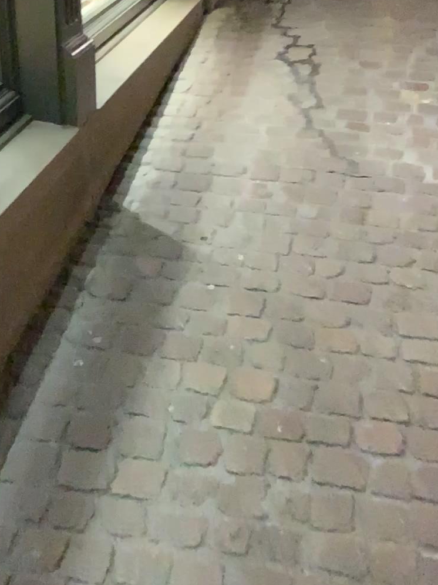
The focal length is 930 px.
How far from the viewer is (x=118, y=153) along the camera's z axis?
2.81 meters

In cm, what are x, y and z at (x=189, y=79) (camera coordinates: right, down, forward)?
(-11, -79, 345)

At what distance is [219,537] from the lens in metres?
1.63

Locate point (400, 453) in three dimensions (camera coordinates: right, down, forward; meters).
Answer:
(0.35, 0.31, 1.82)

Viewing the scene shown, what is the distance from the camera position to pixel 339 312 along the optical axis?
2.21 metres

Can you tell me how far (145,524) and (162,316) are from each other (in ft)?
2.10

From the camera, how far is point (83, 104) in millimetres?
2461

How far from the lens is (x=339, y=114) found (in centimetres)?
324

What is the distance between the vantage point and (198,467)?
1.77 meters

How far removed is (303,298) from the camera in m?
2.25

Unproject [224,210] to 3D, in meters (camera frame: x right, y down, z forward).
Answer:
(0.02, -0.23, 2.63)

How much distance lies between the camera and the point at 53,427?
73.0 inches

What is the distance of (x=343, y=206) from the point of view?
8.77ft
